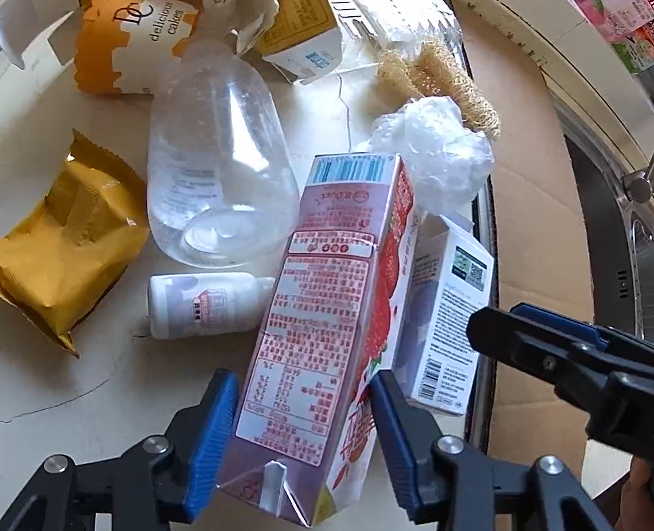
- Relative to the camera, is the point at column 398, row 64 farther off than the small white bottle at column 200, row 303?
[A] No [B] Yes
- [B]
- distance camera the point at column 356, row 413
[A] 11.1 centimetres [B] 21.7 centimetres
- [A]
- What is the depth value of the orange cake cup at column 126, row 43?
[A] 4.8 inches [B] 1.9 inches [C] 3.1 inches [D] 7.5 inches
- [A]
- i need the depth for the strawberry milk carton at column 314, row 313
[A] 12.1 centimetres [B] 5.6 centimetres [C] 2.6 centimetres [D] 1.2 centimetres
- [A]
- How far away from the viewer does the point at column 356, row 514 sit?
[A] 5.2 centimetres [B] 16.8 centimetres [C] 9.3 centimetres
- [B]
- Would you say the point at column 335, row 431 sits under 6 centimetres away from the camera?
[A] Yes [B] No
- [B]
